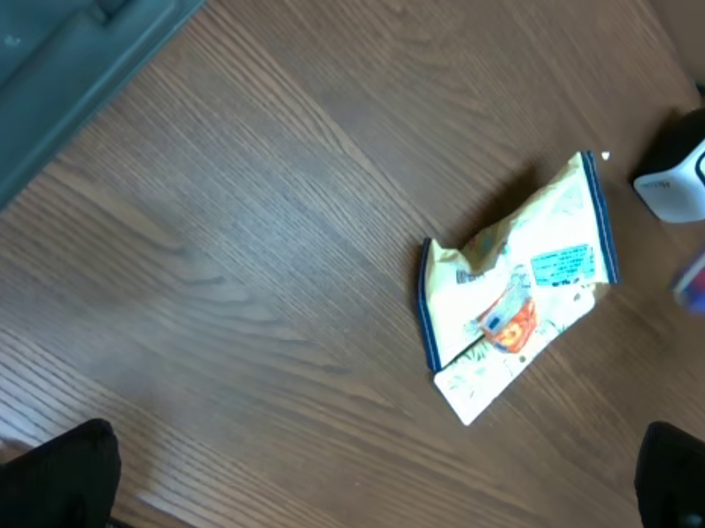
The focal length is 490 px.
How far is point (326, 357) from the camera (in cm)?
45.0
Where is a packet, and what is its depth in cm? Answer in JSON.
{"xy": [508, 287], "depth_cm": 45.8}
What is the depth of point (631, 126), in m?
0.571
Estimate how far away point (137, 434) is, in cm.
39.1
